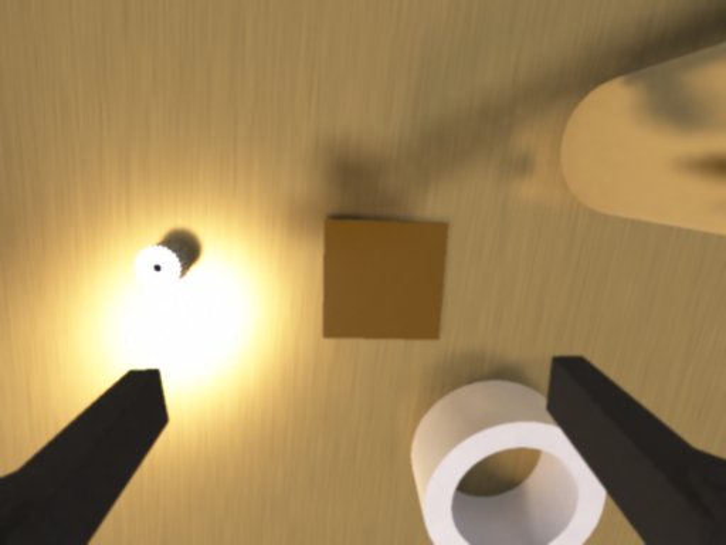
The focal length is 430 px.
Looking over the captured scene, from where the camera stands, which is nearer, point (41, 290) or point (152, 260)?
point (152, 260)

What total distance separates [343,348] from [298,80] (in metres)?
0.162

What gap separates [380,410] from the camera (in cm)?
28.7

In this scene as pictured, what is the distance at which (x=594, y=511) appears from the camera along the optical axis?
0.837 ft

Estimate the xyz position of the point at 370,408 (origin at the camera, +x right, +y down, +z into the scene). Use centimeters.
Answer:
(0.5, 9.1, 28.6)

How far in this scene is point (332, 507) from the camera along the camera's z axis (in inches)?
11.96

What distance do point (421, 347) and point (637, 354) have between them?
14.5 cm

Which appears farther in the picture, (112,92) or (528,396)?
(528,396)

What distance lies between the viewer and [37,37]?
0.226 meters

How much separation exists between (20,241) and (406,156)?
231mm

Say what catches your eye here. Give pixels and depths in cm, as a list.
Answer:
- gear (163, 264): 23.8 cm
- tile (383, 278): 25.8 cm

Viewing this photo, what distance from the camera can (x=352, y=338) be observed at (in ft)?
0.874

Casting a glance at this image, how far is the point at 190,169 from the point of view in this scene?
24.5 centimetres

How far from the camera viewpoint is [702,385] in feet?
0.959

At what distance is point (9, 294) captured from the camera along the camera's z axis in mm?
258

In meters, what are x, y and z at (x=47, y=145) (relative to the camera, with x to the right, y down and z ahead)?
(-0.176, -0.071, 0.239)

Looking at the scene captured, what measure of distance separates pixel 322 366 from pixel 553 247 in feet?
0.538

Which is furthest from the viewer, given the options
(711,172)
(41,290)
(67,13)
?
(41,290)
